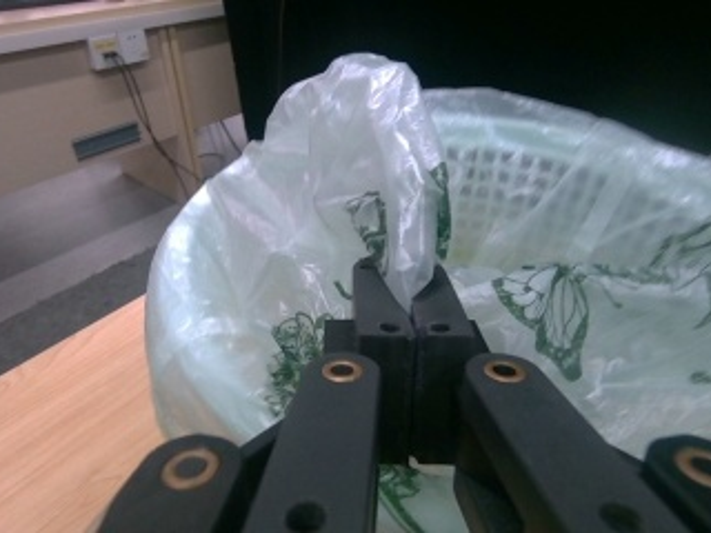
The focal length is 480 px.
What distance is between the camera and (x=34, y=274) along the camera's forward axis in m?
1.53

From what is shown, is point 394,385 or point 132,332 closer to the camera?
point 394,385

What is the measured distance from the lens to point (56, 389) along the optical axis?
45.0cm

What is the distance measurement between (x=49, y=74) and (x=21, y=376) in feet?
4.08

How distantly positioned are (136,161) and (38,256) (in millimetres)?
630

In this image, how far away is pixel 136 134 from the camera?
5.408 ft

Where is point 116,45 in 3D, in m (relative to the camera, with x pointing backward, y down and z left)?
(-1.491, -0.696, 0.752)

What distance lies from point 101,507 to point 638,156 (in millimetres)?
437

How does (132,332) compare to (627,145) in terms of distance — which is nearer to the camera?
(627,145)

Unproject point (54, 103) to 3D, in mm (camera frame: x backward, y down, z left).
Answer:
(-1391, -481, 887)

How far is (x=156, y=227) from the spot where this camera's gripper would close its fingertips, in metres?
1.83

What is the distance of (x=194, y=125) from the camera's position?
6.022 feet

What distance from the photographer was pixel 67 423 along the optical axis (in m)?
0.42

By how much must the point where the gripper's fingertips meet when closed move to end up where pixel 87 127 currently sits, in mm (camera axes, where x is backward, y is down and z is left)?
(-1384, -447, 854)

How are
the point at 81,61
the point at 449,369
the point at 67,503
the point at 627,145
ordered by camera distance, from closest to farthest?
the point at 449,369
the point at 627,145
the point at 67,503
the point at 81,61

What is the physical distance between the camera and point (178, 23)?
1649 mm

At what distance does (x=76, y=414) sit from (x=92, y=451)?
0.05 meters

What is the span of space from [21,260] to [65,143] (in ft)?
1.47

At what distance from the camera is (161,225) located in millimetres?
1785

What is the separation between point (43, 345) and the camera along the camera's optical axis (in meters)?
1.28

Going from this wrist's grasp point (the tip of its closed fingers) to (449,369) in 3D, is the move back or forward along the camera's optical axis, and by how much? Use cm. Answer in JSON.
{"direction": "back", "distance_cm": 3.2}

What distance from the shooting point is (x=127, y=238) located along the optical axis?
5.595 feet

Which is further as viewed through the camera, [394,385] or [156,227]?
[156,227]

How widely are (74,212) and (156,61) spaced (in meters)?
0.68

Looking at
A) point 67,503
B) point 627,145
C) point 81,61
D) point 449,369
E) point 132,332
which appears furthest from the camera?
point 81,61

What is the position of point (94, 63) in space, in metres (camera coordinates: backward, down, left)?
(-1.445, -0.621, 0.798)

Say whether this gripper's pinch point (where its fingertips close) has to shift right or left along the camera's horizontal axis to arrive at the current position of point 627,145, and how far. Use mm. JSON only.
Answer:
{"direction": "right", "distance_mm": 140}
